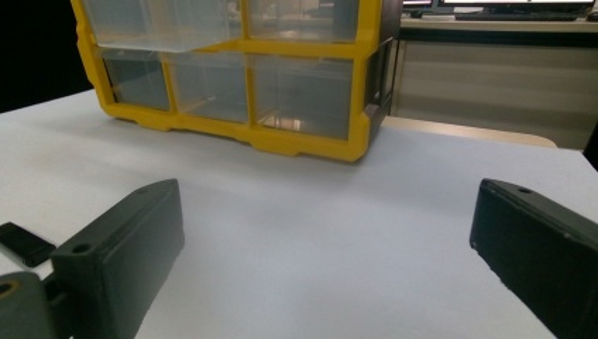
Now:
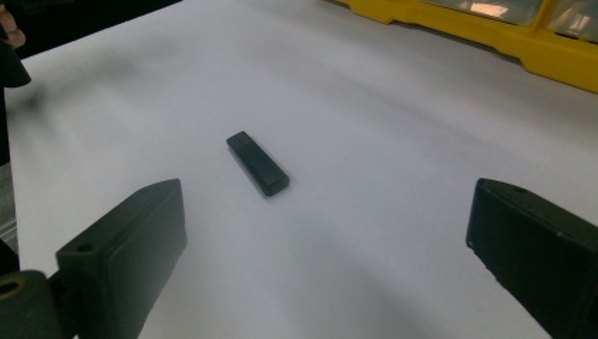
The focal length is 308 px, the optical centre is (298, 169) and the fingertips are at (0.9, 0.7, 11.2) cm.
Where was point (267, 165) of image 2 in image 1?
[31, 241]
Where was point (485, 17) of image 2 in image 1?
[223, 120]
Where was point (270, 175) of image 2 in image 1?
[33, 248]
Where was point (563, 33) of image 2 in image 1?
[266, 125]
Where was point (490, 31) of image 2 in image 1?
[228, 128]
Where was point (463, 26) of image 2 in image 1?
[213, 126]
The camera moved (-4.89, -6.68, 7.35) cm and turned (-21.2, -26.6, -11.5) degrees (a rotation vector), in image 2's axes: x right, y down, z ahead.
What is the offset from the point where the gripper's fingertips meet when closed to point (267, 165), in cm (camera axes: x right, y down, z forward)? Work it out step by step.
In image 1: (31, 241)
Lens distortion: small
With the camera's turn undone = (31, 241) rotated by (21.2, 26.6, 11.5) degrees = (222, 91)
Disparity in y = 91 - 165 = -74 px
Pixels from centre = 91 - 169 = -78 px
Depth = (focal length * move down - pixels from centre * move ahead) / disparity = (308 * (-6.68) - (-78) * 7.35) / (-74) = (-2057.44 - (-573.3)) / (-74) = -1484.14 / (-74) = 20.1 cm
Right of the camera = (x - centre x) * depth / focal length = (267 - 298) * 20.1 / 308 = -2.0 cm
Down from the camera = (y - centre y) * depth / focal length = (165 - 169) * 20.1 / 308 = -0.3 cm
Offset = (right, down, depth) - fingertips = (-2.0, -0.3, 20.1) - (0.9, 0.7, 11.2) = (-2.9, -1.0, 8.9) cm
Between the fingers? no
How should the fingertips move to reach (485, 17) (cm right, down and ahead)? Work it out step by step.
In image 1: (223, 120)
Lens distortion: small
With the camera's turn undone = (223, 120) rotated by (21.2, 26.6, 11.5) degrees = (396, -14)
Disparity in x = 396 - 485 = -89 px
Pixels from centre = 396 - 298 = 98 px
Depth = (focal length * move right - pixels from centre * move ahead) / disparity = (308 * (-4.89) - 98 * 7.35) / (-89) = (-1506.12 - 720.3) / (-89) = -2226.42 / (-89) = 25.0 cm
Right of the camera ~ 15.4 cm
Down from the camera ~ -12.5 cm
Offset = (right, down, depth) - fingertips = (15.4, -12.5, 25.0) - (0.9, 0.7, 11.2) = (14.5, -13.2, 13.8) cm
Between the fingers? no
